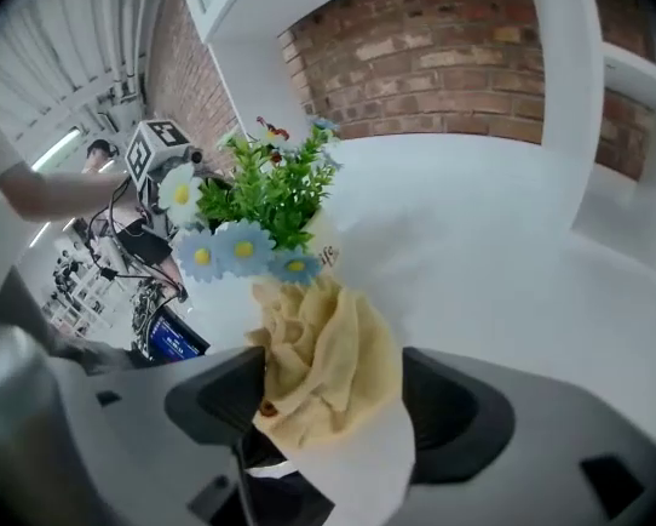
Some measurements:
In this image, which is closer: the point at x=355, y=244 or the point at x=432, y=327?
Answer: The point at x=432, y=327 is nearer the lens.
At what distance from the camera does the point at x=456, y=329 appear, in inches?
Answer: I'd say 5.7 in.
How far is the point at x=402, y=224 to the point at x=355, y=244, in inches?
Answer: It comes to 3.2 in.
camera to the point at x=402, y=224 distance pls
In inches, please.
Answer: I'd say 10.7 in.
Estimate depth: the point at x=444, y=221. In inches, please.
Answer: It's 9.8 in away.
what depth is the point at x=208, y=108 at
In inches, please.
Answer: I'd estimate 36.6 in.
